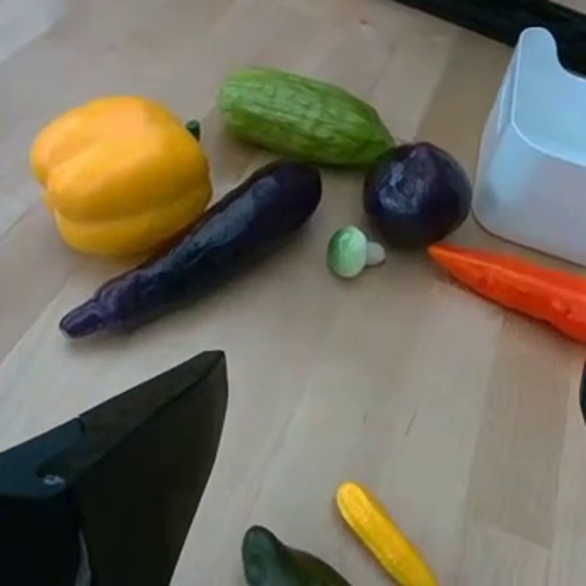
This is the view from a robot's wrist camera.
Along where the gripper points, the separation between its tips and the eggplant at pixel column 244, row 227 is 190 mm.
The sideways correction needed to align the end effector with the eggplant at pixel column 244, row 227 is 61 mm left.
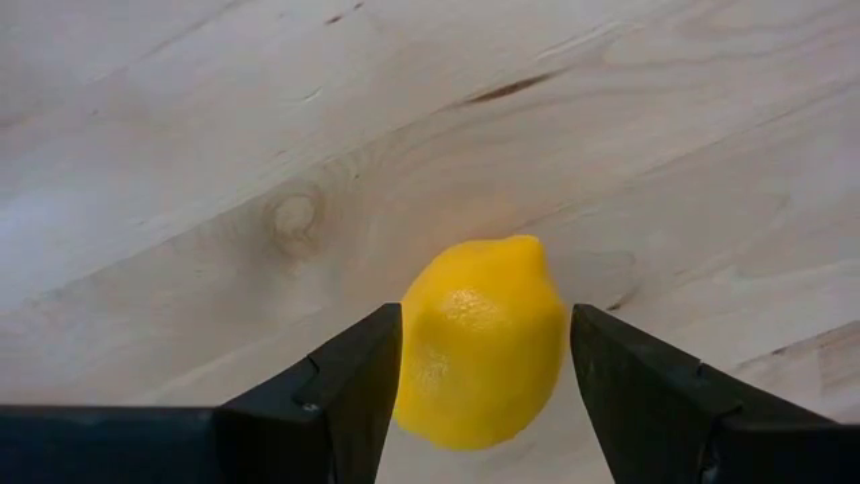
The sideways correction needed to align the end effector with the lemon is 3 mm right.
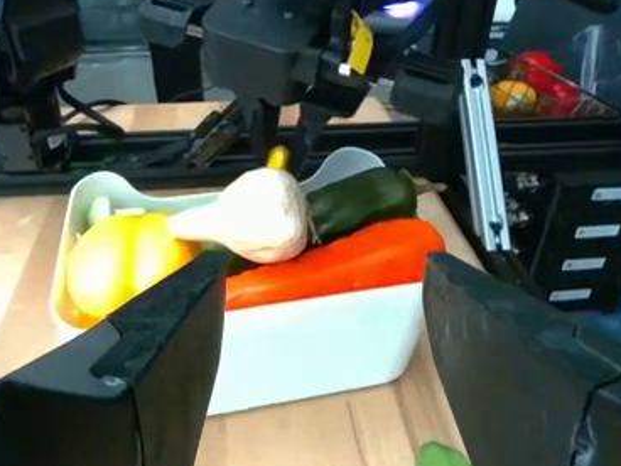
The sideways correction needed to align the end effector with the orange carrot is 34 mm right.
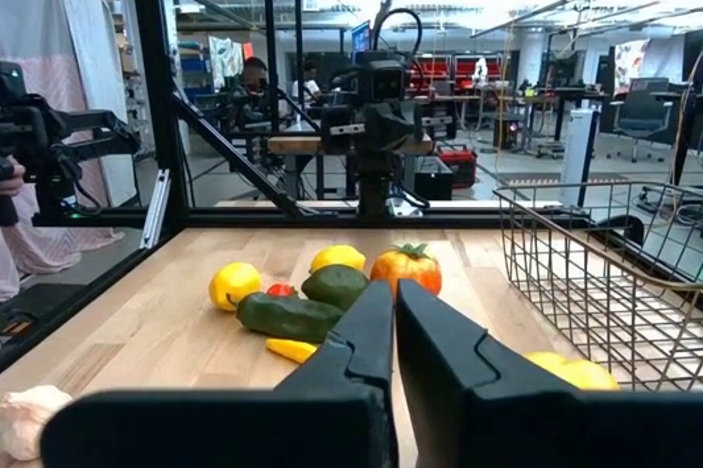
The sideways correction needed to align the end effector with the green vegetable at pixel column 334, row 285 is 25 mm left.
